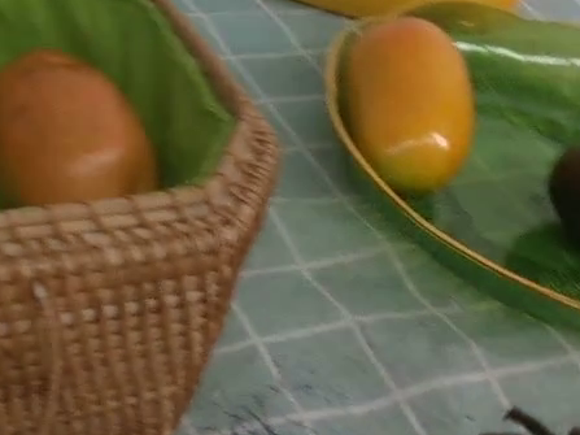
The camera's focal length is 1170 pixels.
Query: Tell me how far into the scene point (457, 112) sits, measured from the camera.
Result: 58.9 centimeters
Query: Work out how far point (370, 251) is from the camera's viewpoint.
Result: 56.8 centimeters
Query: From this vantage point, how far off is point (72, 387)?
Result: 37.2 centimeters
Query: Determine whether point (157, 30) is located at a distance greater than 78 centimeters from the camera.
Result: No
